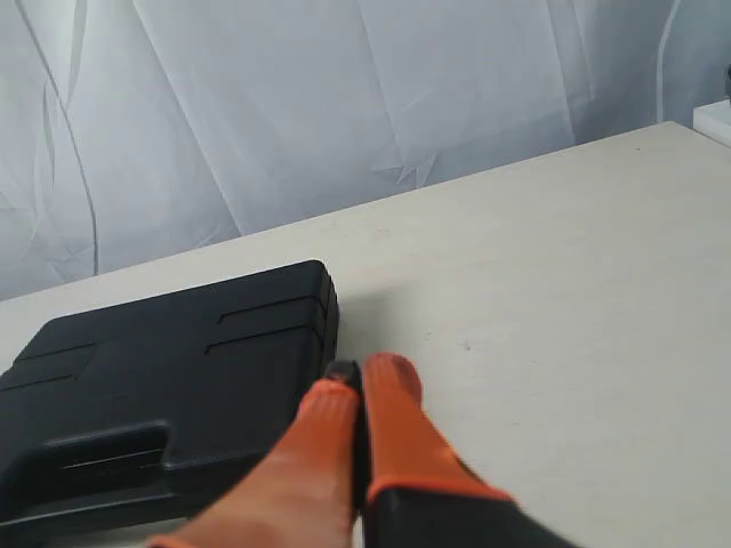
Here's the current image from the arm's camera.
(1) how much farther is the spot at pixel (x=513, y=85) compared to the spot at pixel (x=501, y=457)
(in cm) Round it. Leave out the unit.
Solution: 36
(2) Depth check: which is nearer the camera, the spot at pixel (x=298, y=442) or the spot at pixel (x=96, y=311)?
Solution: spot at pixel (x=298, y=442)
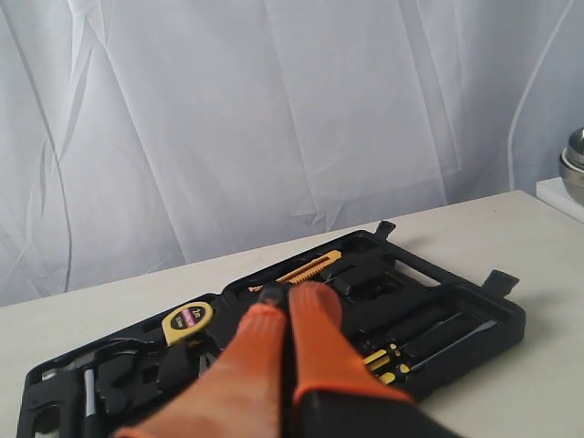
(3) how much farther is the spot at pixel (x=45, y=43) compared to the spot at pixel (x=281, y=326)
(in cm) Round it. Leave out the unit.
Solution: 56
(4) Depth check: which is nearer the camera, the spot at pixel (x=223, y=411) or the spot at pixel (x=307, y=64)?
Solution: spot at pixel (x=223, y=411)
